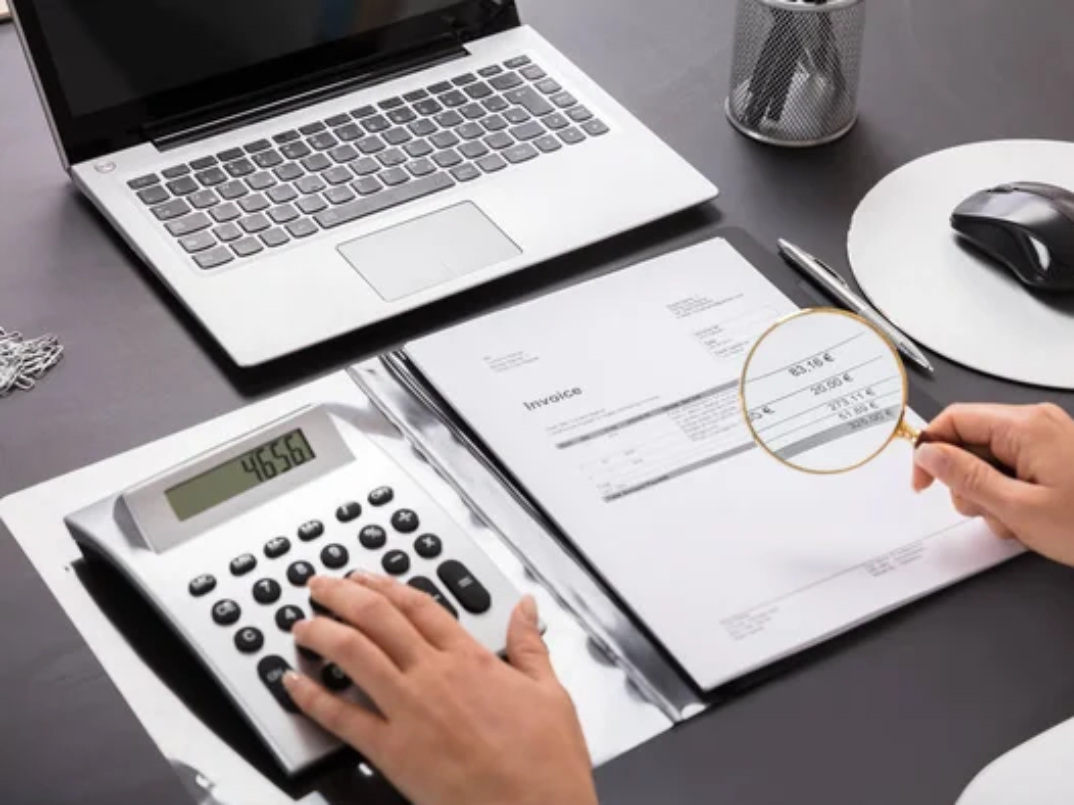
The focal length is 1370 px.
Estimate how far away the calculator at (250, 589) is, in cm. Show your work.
Opposite edges: (110, 495), (342, 749)
True size: about 18.6 cm
Apparent size = sqrt((342 - 110)^2 + (749 - 495)^2) = 344 px
Distance = focal length * true size / apparent size = 1370 * 18.6 / 344 = 74.1 cm
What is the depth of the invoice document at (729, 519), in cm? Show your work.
Opposite edges: (399, 355), (1020, 550)
True size: about 39.4 cm
Apparent size = sqrt((1020 - 399)^2 + (550 - 355)^2) = 651 px
Distance = focal length * true size / apparent size = 1370 * 39.4 / 651 = 82.9 cm
